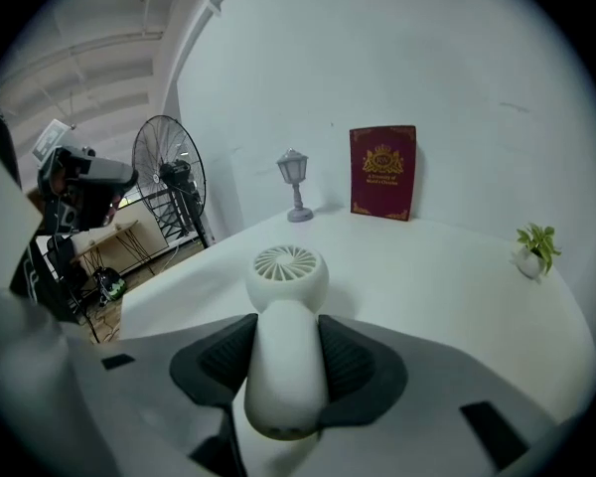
How far back from the lens is the surface at (210,122)? (in mm)
721 mm
Is the surface at (290,224) further away from the camera than the surface at (174,241)?
no
closer to camera: the surface at (404,281) or the surface at (347,236)?
the surface at (404,281)
please estimate depth for the surface at (319,349)
(in mm)
83 mm
What's the depth to the surface at (203,257)? (in mm)
297 mm
Between the surface at (347,236) and the surface at (210,122), how far is it? (in mm)
1066 mm
dist the surface at (404,281) to the surface at (203,257)? (in mm)
375 mm
How far from the surface at (174,241) is the surface at (319,349)? (in mm)
2999 mm
